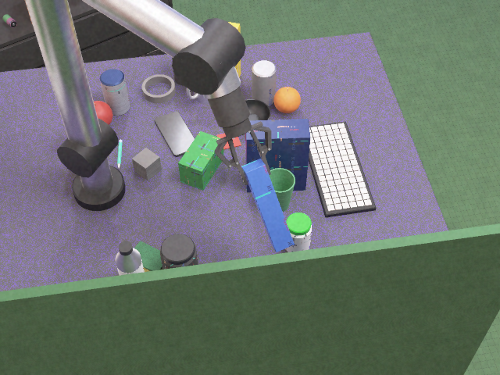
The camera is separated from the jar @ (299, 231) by 1.66 m.
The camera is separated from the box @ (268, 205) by 1.49 m.
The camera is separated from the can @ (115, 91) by 1.95 m.
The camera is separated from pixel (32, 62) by 2.57 m.
